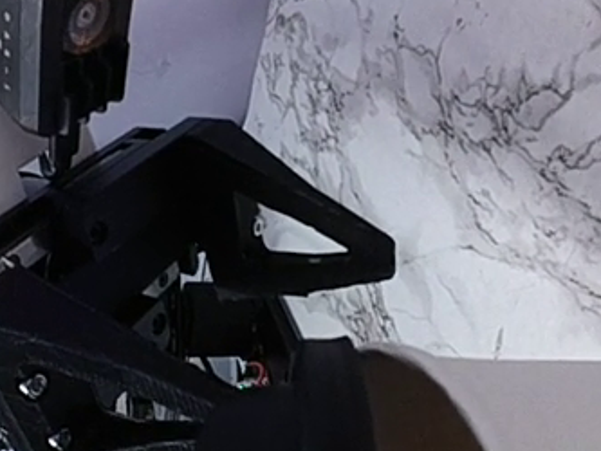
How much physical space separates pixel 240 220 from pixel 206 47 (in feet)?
1.430

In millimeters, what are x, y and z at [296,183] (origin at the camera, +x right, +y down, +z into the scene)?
(-1, -13, 194)

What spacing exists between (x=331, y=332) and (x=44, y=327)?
269mm

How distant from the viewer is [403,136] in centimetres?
32.1

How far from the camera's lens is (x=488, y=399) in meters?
0.088

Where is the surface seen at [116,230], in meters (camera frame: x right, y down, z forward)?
(-0.056, 0.001, 0.184)

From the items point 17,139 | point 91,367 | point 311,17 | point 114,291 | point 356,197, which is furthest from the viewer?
point 311,17

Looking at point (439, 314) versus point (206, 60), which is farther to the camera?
point (206, 60)

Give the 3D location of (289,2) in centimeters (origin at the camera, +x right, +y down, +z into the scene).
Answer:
(-0.7, -18.4, 49.4)

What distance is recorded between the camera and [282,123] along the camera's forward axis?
50.1 centimetres

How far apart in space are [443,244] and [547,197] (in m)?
0.071

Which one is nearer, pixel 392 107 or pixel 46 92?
pixel 46 92

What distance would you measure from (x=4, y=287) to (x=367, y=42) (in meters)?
0.280

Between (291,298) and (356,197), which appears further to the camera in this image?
(291,298)

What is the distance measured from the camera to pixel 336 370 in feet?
0.273

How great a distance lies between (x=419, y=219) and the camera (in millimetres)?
303

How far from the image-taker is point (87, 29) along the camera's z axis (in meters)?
0.150

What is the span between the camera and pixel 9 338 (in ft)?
0.436

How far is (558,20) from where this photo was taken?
21.3 centimetres

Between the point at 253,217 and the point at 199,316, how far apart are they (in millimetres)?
268

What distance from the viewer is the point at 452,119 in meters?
0.278

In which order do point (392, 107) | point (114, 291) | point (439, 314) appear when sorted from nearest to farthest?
point (114, 291), point (439, 314), point (392, 107)

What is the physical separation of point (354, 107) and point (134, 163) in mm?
213
